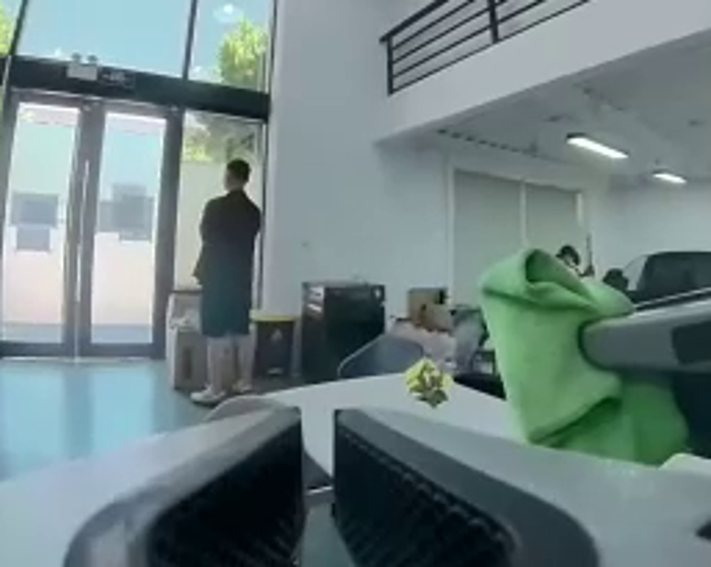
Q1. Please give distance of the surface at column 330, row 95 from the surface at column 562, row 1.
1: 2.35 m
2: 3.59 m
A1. 1: 2.35 m

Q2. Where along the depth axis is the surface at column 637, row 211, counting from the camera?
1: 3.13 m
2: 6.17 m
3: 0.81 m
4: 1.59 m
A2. 2: 6.17 m

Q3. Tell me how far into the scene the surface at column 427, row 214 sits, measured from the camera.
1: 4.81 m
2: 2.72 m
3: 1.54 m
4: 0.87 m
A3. 1: 4.81 m

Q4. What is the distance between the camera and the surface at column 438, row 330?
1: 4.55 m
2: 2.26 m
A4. 1: 4.55 m

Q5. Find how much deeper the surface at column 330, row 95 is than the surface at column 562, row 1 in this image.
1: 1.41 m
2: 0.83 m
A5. 1: 1.41 m

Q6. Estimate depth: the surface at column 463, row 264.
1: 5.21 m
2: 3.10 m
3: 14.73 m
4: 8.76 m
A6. 1: 5.21 m

